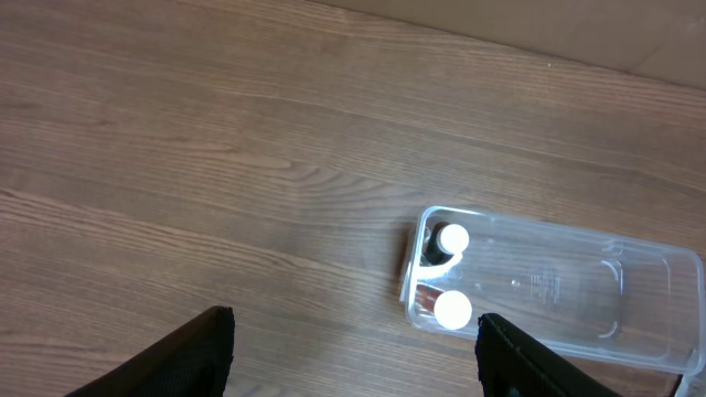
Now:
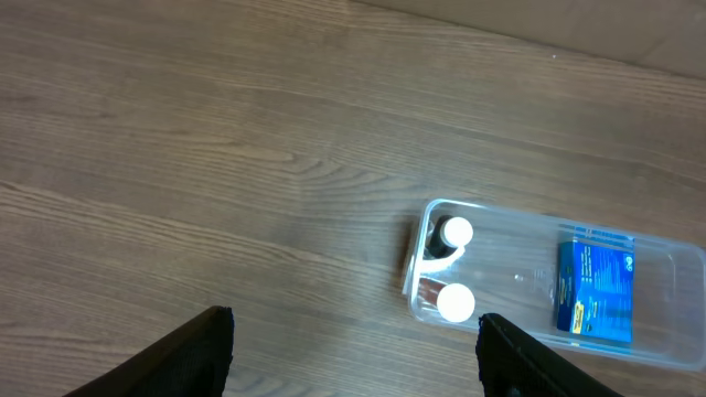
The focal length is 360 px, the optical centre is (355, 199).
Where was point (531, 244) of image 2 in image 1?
[527, 250]
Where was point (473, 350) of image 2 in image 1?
[472, 353]
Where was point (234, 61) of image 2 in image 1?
[232, 68]
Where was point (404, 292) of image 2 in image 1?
[401, 299]
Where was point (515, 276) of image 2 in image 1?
[512, 282]
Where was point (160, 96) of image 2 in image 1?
[159, 103]
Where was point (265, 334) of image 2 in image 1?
[262, 341]
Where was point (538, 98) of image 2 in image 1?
[534, 106]
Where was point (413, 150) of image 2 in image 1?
[410, 157]
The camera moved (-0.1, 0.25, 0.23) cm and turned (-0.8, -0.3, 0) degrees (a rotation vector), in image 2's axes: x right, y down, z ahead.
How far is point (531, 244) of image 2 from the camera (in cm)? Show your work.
Match in image 1: (527, 250)
Lens distortion: small
Corrected for the turn = (527, 250) rotated by (0.8, 0.3, 0) degrees = (529, 245)
Shift in x = 529 − 531 = -2 px, too small to triangulate
Estimated depth ≈ 48.6 cm
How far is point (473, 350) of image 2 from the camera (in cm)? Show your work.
Match in image 1: (472, 353)
Lens distortion: small
Corrected for the turn = (472, 353) rotated by (0.8, 0.3, 0) degrees = (473, 347)
Shift in y = 347 − 350 = -3 px, too small to triangulate
Estimated depth ≈ 45.8 cm
